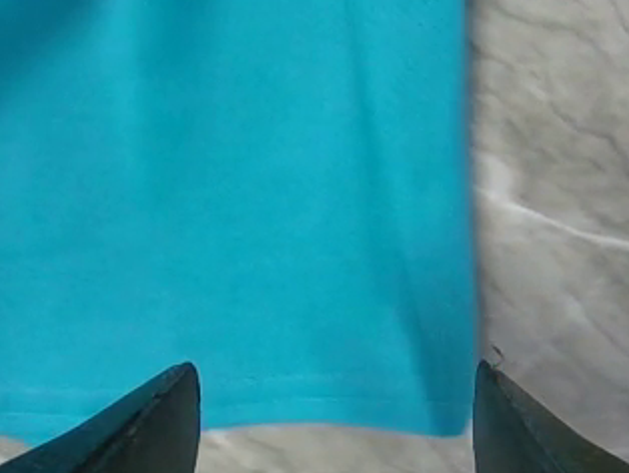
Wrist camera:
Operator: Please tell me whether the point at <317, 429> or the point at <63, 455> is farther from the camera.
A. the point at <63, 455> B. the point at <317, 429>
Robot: B
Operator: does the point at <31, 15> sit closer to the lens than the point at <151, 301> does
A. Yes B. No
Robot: A
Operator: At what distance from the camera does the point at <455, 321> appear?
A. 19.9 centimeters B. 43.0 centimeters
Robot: A
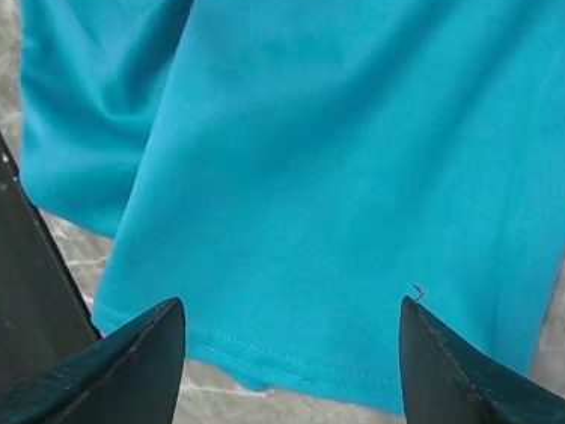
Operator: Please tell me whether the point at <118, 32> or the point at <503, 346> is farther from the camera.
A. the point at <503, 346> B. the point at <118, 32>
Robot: B
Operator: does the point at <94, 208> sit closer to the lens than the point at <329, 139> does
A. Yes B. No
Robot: B
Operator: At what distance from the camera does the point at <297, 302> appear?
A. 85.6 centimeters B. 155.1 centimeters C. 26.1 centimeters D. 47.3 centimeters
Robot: C
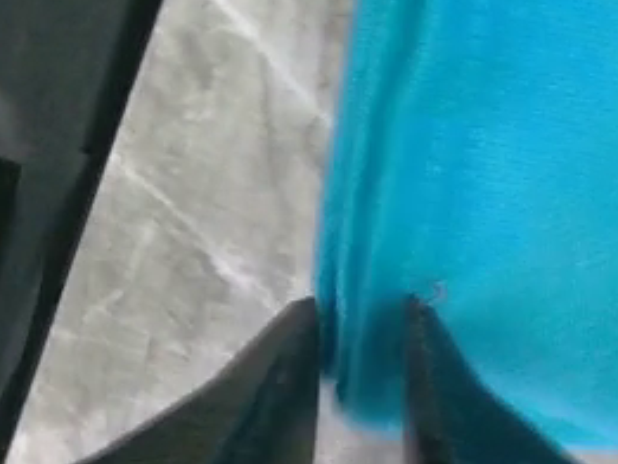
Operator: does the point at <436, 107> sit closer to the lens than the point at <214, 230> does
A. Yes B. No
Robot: A
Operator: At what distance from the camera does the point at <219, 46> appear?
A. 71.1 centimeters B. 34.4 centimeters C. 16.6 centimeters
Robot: C
